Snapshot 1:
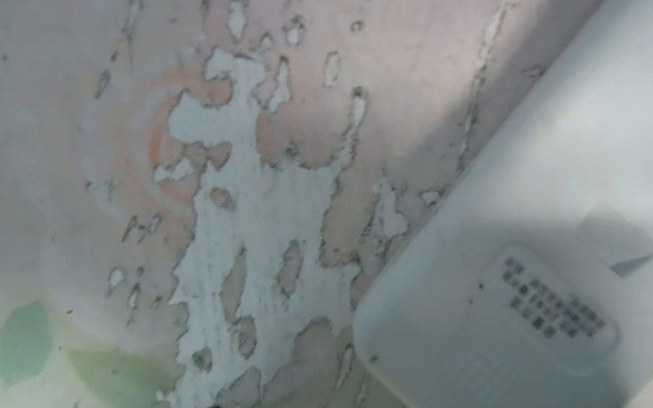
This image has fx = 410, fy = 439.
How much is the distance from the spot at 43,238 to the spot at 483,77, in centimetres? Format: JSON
{"estimate_cm": 12.0}
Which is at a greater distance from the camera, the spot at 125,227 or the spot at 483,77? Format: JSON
{"estimate": "spot at 125,227"}
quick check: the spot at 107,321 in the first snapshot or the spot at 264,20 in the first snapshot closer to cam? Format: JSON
{"estimate": "spot at 264,20 in the first snapshot"}
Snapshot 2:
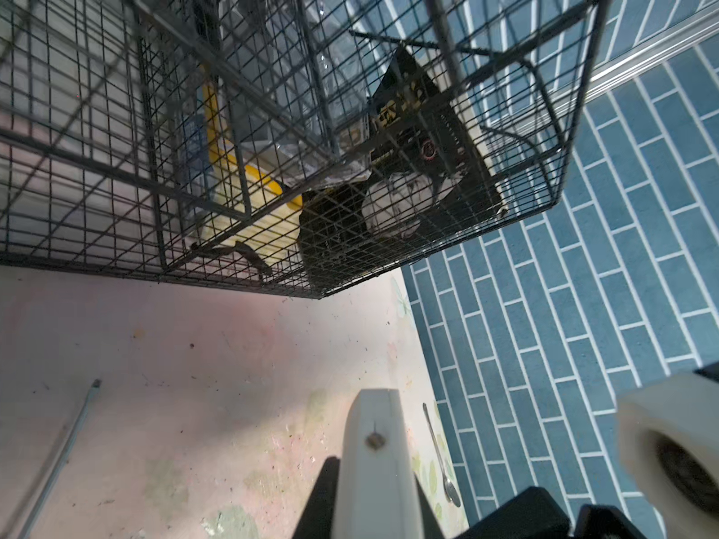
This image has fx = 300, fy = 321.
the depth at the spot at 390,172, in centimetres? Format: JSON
{"estimate_cm": 27.9}
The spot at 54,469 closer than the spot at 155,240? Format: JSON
{"estimate": true}
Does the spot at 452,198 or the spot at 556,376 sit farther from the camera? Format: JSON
{"estimate": "spot at 556,376"}
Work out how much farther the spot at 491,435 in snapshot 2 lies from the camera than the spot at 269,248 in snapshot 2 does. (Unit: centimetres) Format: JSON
{"estimate_cm": 35.0}
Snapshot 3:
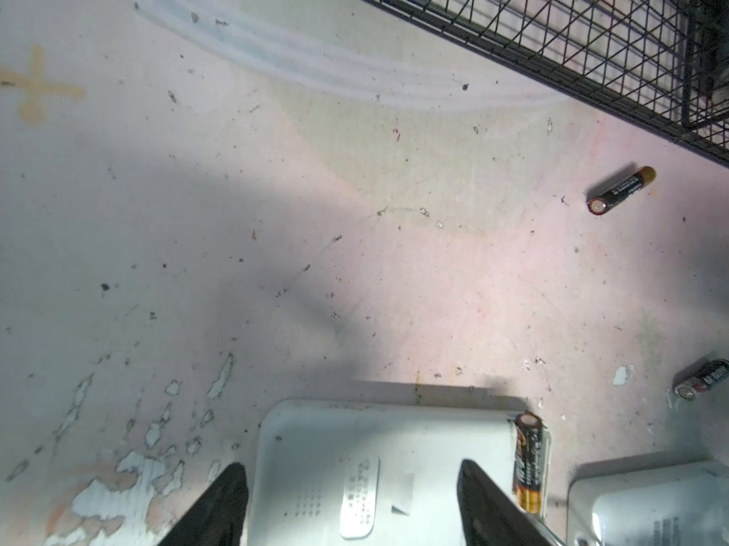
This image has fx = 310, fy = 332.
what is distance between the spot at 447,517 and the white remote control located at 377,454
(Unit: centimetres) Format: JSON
{"estimate_cm": 4.0}
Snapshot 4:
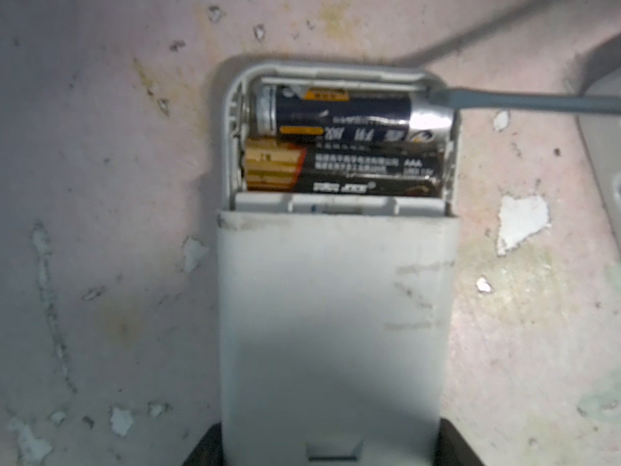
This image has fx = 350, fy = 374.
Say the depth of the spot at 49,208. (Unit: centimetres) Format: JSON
{"estimate_cm": 8.9}
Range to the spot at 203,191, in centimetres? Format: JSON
{"estimate_cm": 8.8}
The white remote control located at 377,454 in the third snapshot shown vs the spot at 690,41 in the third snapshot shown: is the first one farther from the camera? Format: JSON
{"estimate": false}
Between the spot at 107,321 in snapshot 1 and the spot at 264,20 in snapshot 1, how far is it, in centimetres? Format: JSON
{"estimate_cm": 8.6}
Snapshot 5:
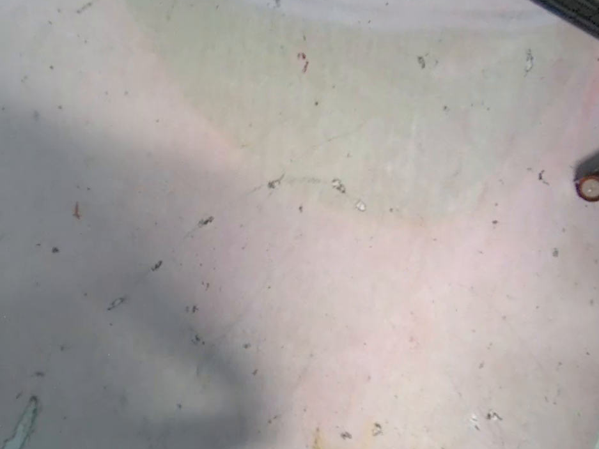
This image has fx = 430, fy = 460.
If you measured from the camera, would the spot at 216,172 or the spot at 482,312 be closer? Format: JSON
{"estimate": "spot at 216,172"}
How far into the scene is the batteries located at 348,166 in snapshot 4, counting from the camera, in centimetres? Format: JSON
{"estimate_cm": 7.4}
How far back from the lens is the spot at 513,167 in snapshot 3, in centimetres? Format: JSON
{"estimate_cm": 16.4}
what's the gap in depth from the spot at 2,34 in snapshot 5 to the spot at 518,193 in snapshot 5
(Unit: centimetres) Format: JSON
{"estimate_cm": 8.2}
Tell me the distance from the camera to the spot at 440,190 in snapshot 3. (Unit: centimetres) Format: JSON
{"estimate_cm": 14.8}
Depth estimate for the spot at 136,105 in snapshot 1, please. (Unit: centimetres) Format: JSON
{"estimate_cm": 11.0}
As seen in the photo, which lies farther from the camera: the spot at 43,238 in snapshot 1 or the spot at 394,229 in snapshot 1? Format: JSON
{"estimate": "spot at 43,238 in snapshot 1"}
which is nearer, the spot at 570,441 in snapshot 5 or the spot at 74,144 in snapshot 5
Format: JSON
{"estimate": "spot at 74,144 in snapshot 5"}
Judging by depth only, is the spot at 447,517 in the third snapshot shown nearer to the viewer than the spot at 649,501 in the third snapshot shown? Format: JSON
{"estimate": true}
